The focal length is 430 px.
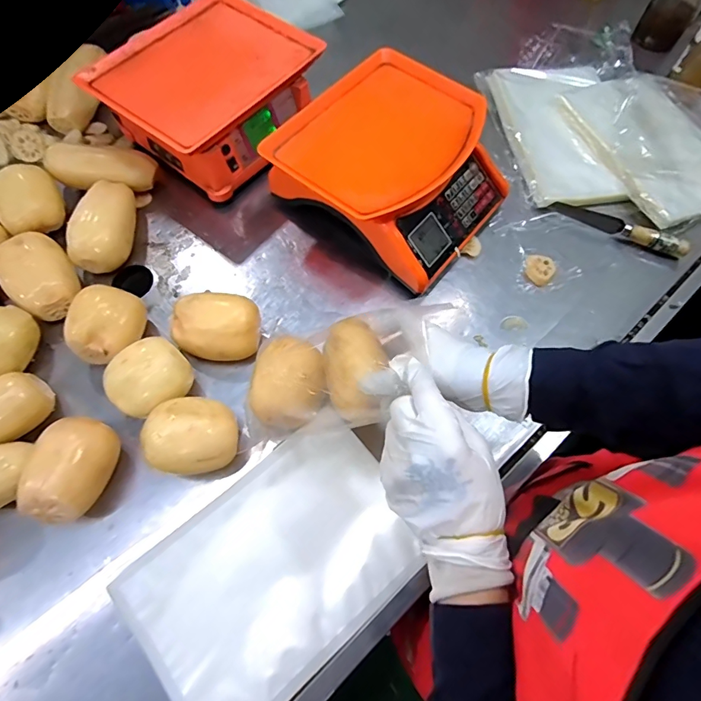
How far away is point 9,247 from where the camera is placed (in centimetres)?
55.9

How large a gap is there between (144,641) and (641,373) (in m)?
0.51

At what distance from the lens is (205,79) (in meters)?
0.63

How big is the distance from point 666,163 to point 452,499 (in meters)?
0.65

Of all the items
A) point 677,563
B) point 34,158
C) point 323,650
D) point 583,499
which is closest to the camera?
point 677,563

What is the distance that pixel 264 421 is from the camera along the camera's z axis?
492 millimetres

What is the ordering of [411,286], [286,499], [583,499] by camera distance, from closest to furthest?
[583,499] < [286,499] < [411,286]

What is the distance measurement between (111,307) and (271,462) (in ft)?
0.92

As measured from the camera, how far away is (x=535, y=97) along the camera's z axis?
749 millimetres

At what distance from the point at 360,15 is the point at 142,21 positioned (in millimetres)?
409

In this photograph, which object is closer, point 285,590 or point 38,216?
point 285,590

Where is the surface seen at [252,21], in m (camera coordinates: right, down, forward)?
(-0.155, -0.519, 0.672)

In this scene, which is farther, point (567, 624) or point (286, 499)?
point (286, 499)

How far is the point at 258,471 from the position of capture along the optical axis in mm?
506

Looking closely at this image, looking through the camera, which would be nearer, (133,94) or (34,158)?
(133,94)

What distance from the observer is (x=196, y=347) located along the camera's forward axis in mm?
549

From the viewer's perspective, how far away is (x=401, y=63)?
0.64 meters

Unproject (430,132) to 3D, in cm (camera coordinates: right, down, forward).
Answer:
(11.1, -30.1, 59.2)

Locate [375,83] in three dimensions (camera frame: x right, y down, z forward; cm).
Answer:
(3.6, -39.0, 62.7)

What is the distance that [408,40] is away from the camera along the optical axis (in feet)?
2.80

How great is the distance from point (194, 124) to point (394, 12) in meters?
0.54

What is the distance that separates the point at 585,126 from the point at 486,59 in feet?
0.81

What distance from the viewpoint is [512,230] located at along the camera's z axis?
0.67m
